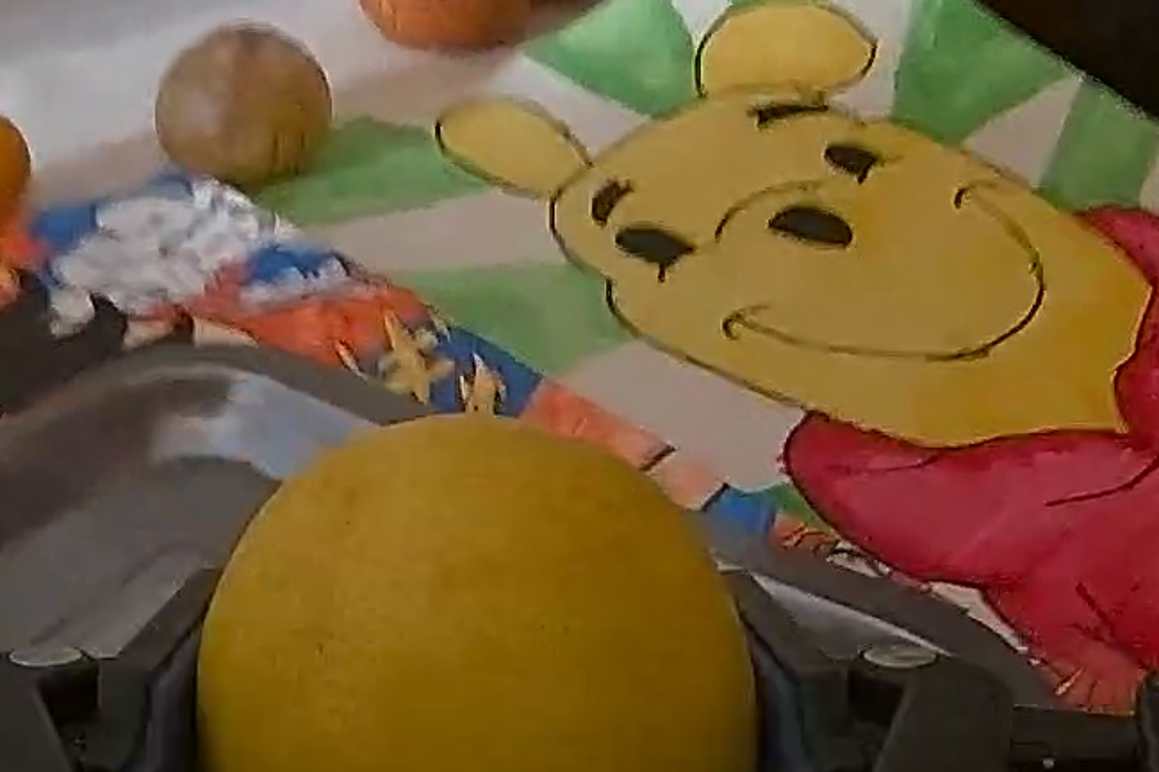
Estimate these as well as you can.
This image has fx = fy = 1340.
For the smooth round yellow fruit at (476, 683) to reach the brown round fruit at (245, 104), which depth direction relative to the camera is needed: farther or closer?
[A] closer
[B] farther
Answer: B
Pretend the robot grabs the smooth round yellow fruit at (476, 683) and brings it to the brown round fruit at (245, 104). Does the gripper carry it left or right in the frame?
[A] left
[B] right
Answer: A
Which vertical direction in the frame gets the brown round fruit at (245, 104) over to the smooth round yellow fruit at (476, 683)?
[A] down
[B] up
Answer: A
Is the 0.03 m opening of the gripper too small for the brown round fruit at (245, 104)?
[A] No
[B] Yes
Answer: B
